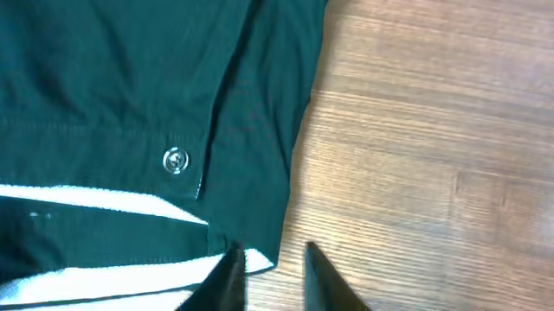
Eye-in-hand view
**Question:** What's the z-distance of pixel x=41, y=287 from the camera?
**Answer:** 17.1 cm.

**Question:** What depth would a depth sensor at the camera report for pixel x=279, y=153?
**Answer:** 17.7 cm.

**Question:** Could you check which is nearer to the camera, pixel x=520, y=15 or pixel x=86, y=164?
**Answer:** Pixel x=86, y=164.

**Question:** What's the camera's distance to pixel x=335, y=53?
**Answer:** 22.2 cm.

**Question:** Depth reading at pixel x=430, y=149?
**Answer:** 21.1 cm.

